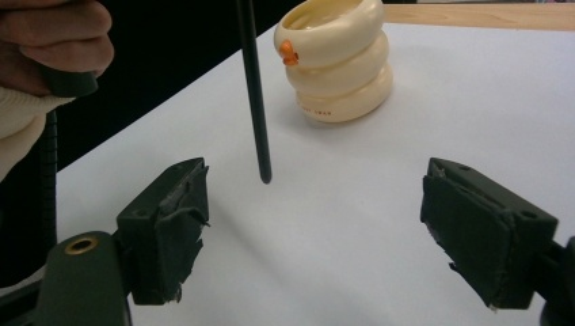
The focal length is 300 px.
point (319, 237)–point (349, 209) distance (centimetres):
3.1
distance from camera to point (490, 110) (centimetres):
24.6
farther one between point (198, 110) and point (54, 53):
point (198, 110)
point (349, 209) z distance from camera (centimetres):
22.7
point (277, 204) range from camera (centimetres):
25.6
